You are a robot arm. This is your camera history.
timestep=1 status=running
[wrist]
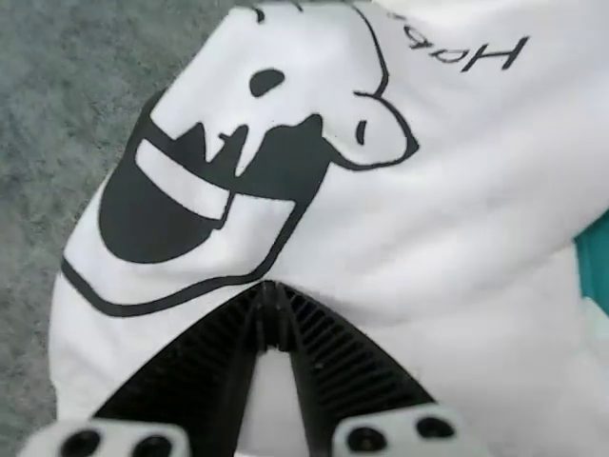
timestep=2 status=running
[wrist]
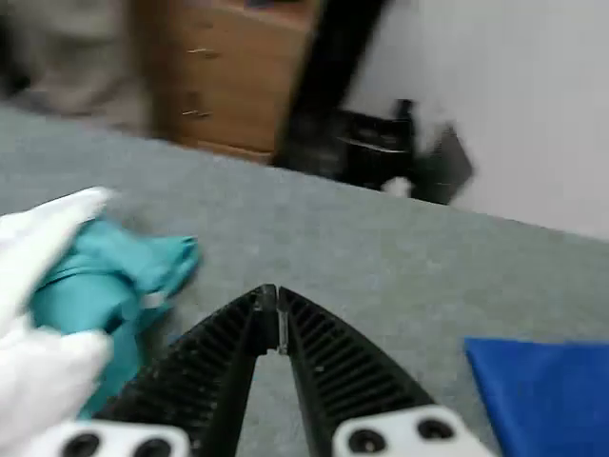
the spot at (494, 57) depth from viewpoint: 0.945 meters
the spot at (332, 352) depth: 0.099 meters
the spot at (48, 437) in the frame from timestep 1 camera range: 0.071 meters
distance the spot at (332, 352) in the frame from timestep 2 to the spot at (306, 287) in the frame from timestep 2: 0.334 meters
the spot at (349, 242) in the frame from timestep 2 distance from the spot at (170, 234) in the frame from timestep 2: 0.192 meters
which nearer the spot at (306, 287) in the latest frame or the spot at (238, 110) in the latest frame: the spot at (306, 287) in the latest frame
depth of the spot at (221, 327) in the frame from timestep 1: 0.107 meters
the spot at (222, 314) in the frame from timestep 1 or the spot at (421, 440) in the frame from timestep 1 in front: the spot at (421, 440) in the frame from timestep 1
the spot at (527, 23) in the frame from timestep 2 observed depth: 0.850 meters
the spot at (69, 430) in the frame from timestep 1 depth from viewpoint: 0.073 meters
